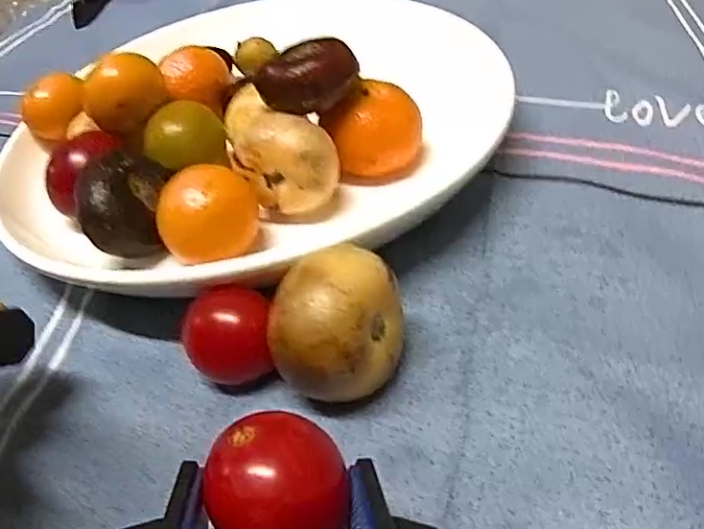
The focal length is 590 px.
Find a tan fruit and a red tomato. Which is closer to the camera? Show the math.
Tan fruit: pixel (337, 322), depth ≈ 15.6 cm
Red tomato: pixel (230, 333), depth ≈ 17.9 cm
Comparison: 15.6 < 17.9
Answer: tan fruit
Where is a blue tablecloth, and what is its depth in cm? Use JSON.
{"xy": [670, 422], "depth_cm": 14.7}
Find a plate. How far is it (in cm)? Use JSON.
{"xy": [439, 182], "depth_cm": 18.7}
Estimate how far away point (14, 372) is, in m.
0.218
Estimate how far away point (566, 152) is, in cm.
23.6
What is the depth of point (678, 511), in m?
0.130
